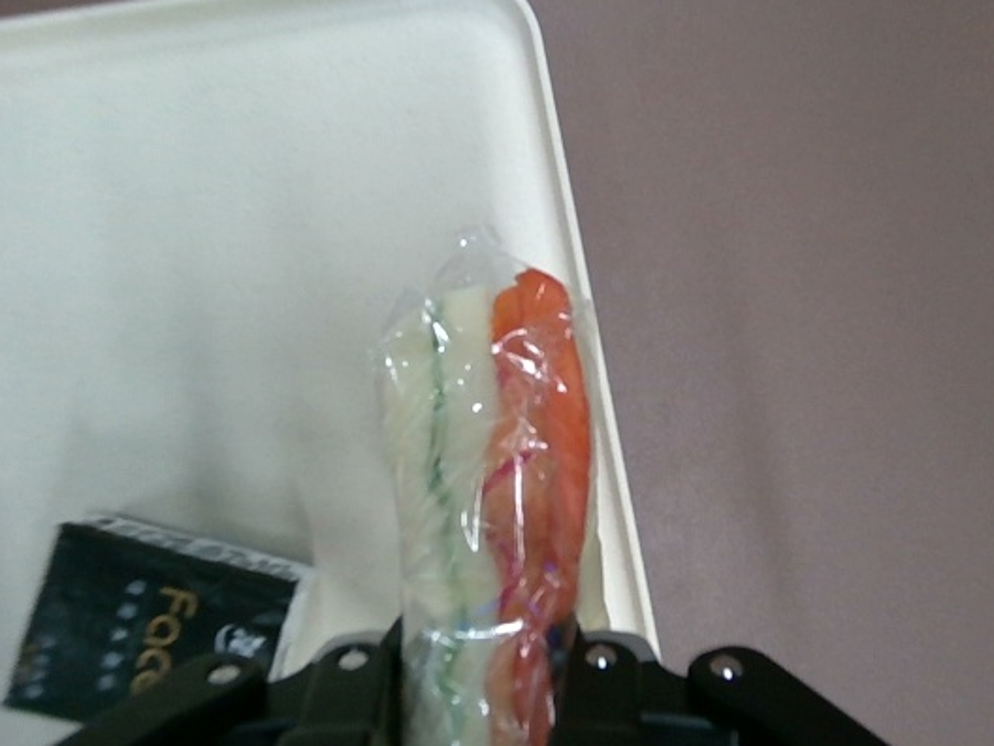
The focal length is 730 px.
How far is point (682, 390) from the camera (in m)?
0.26
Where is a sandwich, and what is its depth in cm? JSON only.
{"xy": [486, 494], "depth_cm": 13.1}
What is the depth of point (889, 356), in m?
0.27
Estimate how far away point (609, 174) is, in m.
0.26
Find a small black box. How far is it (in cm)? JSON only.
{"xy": [155, 624], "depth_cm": 21.2}
